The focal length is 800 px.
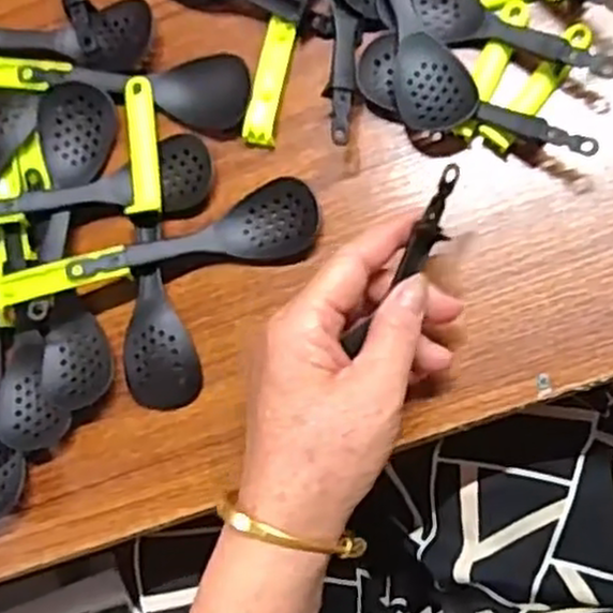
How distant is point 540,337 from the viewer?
0.392 meters

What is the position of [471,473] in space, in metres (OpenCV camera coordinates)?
(0.096, 0.097, 0.453)

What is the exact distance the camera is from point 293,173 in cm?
43.8

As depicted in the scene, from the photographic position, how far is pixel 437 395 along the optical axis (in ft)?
1.313

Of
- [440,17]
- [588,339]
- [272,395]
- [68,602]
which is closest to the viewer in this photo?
[272,395]

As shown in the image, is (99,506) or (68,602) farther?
(68,602)

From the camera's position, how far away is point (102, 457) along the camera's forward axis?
43.8cm

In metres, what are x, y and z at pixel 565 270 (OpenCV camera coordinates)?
(0.131, -0.018, 0.395)

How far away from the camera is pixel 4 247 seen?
0.463 meters

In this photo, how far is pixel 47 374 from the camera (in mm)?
445

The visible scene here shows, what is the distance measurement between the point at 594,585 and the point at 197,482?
0.222 metres

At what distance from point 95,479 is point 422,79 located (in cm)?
27.1

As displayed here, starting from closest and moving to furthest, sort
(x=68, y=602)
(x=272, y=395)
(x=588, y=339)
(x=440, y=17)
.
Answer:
(x=272, y=395)
(x=588, y=339)
(x=440, y=17)
(x=68, y=602)

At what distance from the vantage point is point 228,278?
0.440 meters

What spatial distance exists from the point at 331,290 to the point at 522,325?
11.0cm

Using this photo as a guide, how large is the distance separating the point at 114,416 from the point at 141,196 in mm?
118

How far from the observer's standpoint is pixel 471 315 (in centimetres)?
40.2

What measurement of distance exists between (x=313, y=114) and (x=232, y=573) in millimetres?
242

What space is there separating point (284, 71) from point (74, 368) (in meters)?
0.193

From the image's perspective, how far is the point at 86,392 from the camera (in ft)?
1.441

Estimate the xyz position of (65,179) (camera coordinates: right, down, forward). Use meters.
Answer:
(-0.128, -0.067, 0.466)

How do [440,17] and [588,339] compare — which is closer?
[588,339]

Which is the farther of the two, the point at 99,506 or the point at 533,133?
the point at 99,506
